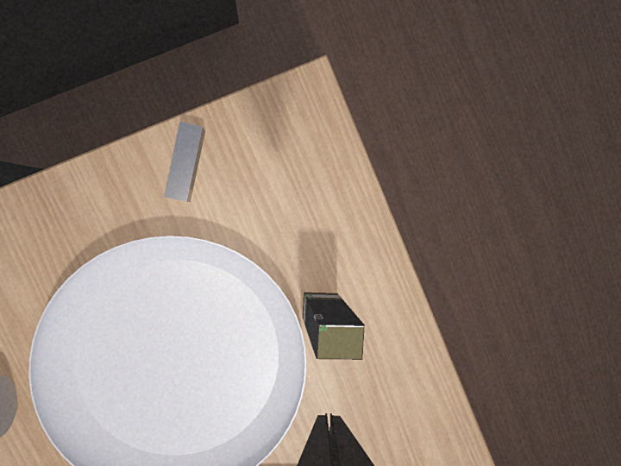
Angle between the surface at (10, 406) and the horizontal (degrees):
90
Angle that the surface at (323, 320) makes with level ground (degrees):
89
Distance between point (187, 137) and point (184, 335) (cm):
17.4
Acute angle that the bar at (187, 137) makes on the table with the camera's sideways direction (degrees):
77
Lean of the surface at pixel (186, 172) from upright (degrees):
90
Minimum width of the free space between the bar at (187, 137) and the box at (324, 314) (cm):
13.1
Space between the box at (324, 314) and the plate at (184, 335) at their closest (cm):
0.4
